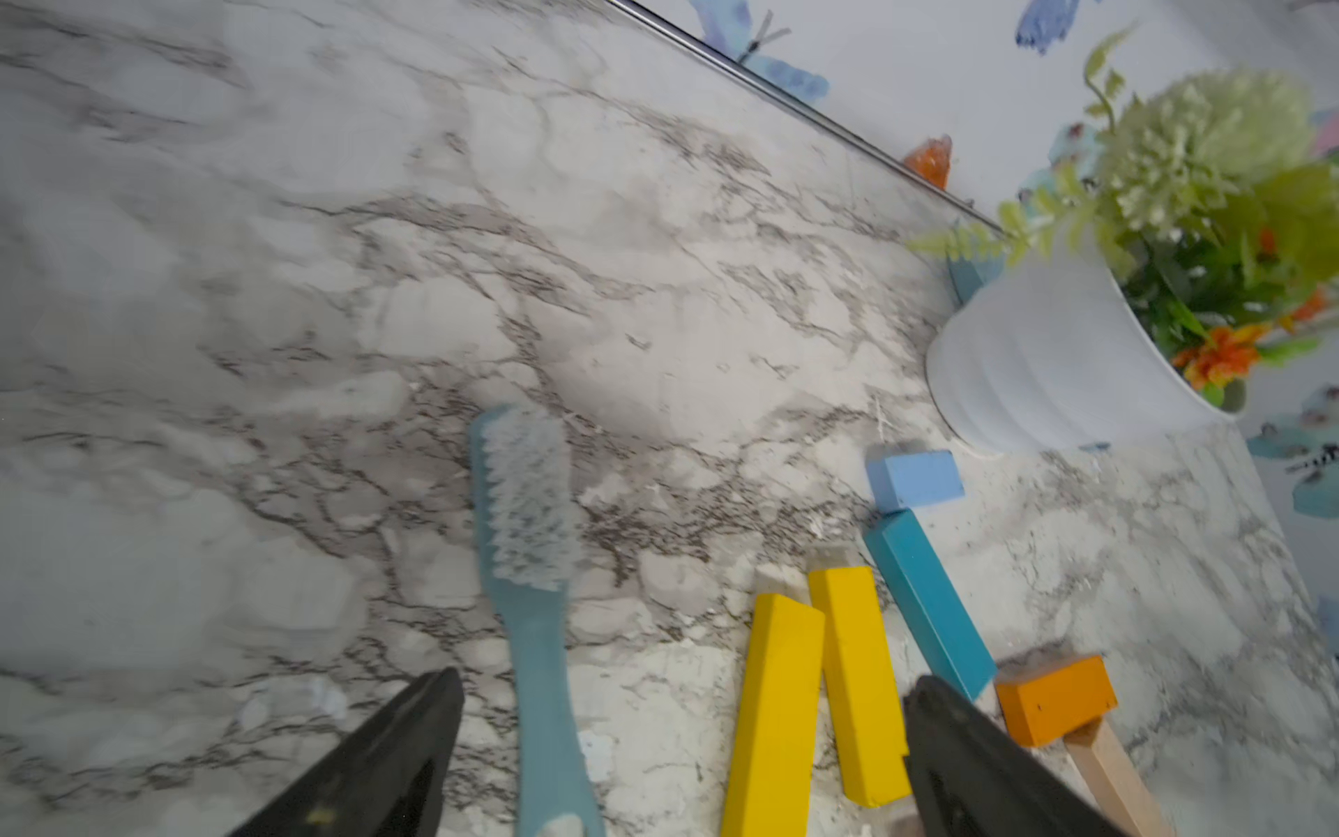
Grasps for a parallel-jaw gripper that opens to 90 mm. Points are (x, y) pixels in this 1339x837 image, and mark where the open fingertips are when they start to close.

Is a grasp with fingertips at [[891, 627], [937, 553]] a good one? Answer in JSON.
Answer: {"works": true}

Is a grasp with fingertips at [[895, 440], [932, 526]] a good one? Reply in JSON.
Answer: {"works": true}

